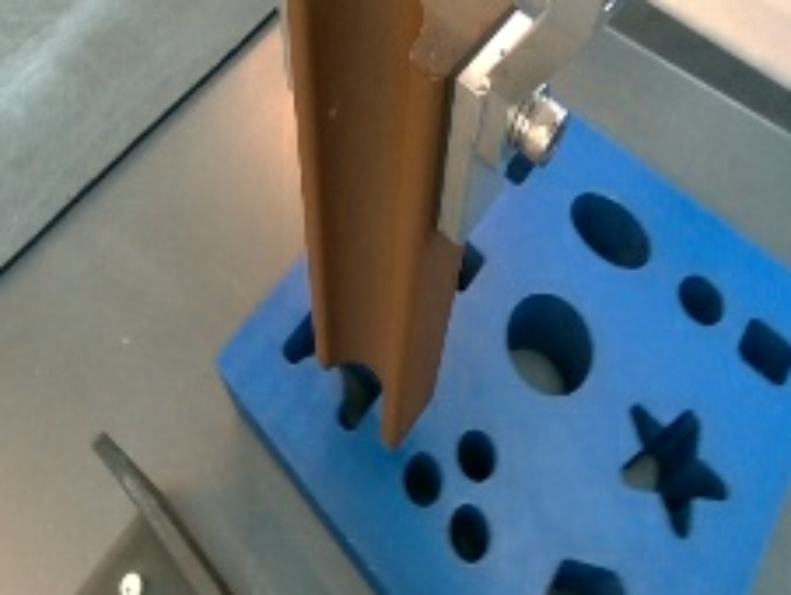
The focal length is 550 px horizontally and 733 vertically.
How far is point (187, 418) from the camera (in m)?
0.313
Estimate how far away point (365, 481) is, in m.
0.245
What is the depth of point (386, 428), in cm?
21.0
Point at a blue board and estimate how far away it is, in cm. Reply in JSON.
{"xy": [607, 498], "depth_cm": 23.6}
